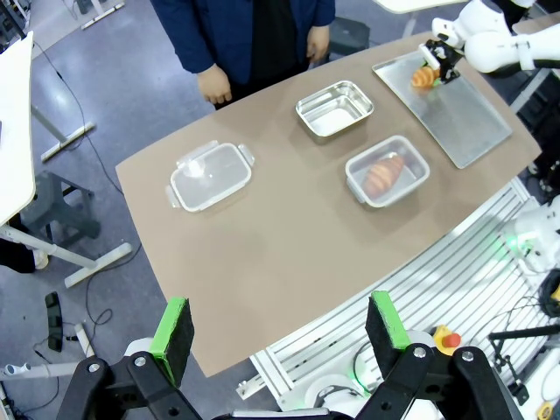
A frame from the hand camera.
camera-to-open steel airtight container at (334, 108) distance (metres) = 0.84
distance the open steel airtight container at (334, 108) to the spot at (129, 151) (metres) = 1.49
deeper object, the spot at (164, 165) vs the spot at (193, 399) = spot at (193, 399)
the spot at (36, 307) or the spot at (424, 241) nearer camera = spot at (424, 241)
